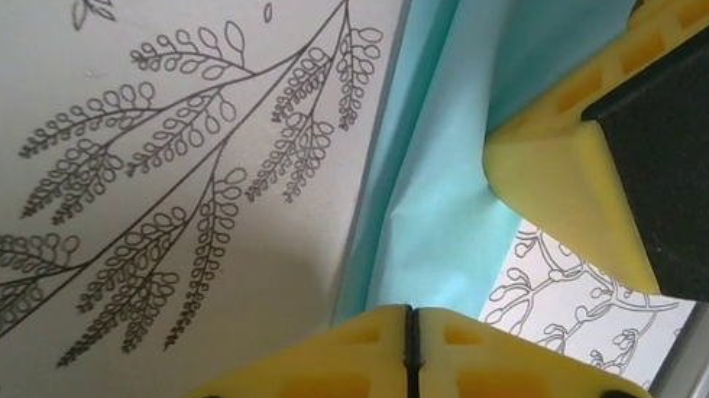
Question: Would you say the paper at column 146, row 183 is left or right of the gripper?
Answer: left

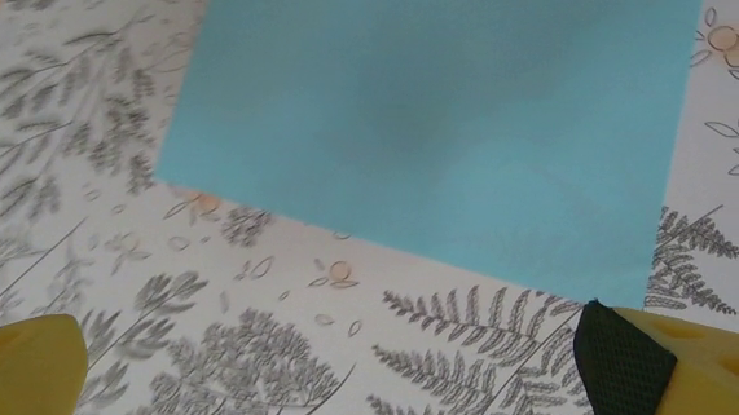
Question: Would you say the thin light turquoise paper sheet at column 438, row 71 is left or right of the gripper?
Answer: right

